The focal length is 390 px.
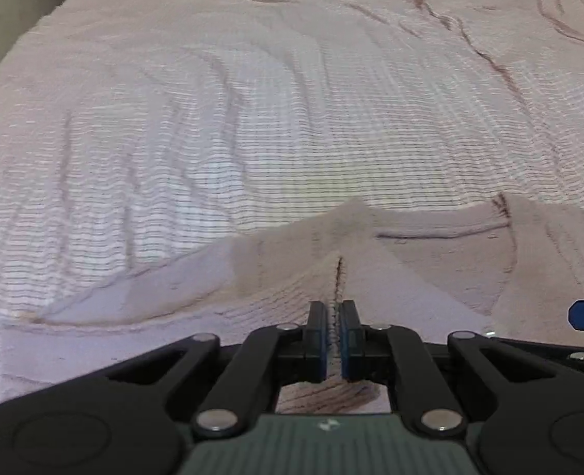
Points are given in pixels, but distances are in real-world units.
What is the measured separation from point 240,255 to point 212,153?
14.9 centimetres

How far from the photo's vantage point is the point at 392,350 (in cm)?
9.5

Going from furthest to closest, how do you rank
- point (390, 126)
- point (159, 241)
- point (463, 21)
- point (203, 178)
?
point (463, 21) > point (390, 126) > point (203, 178) > point (159, 241)

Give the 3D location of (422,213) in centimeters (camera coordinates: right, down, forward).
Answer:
(12.4, -2.3, 35.4)

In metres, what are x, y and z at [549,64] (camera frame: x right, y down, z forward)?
(0.480, -0.327, 0.552)

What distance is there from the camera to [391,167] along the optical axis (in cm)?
39.8

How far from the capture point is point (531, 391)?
60 mm

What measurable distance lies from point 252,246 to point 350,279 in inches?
3.37

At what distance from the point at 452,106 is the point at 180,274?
0.42m

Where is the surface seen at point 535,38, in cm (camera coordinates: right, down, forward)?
(54.0, -45.0, 65.4)

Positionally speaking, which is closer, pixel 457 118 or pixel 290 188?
pixel 290 188

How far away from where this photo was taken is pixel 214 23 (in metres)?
0.72

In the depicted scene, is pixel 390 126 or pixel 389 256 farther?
pixel 390 126

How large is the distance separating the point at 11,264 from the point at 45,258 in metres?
0.04

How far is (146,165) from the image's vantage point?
1.295 ft

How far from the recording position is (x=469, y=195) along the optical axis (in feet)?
1.22

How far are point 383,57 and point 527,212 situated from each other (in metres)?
0.39

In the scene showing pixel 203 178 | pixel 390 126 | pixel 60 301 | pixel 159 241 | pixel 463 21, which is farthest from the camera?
pixel 463 21

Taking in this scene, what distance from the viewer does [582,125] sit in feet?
1.50

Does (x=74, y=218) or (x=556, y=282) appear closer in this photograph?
(x=556, y=282)

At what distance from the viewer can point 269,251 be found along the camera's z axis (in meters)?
0.32

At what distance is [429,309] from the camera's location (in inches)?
11.08

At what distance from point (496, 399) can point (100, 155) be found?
1.490ft
